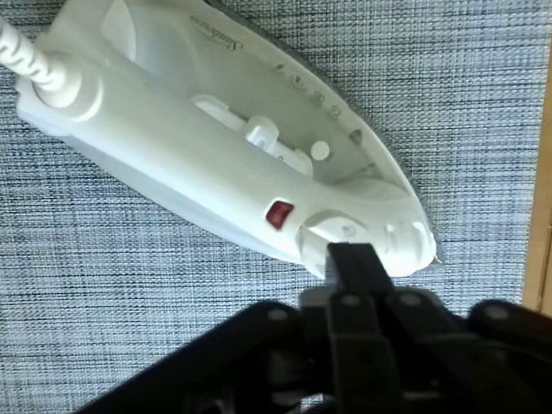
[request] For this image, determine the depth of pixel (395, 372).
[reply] 3.7 inches
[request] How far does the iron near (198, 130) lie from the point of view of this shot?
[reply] 7.6 inches
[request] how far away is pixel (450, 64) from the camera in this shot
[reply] 11.8 inches
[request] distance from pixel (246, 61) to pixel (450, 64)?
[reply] 4.7 inches
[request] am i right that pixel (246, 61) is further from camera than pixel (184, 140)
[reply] yes
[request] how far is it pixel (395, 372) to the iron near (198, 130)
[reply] 4.9 inches
